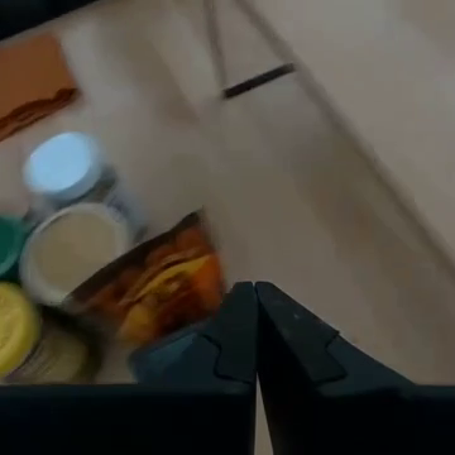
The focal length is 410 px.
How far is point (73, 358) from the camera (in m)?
0.264
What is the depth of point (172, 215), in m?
0.358
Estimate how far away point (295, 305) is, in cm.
8.9
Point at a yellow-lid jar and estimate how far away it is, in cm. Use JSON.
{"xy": [5, 343], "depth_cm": 21.0}
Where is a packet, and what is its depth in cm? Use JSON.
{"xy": [154, 291], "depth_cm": 23.6}
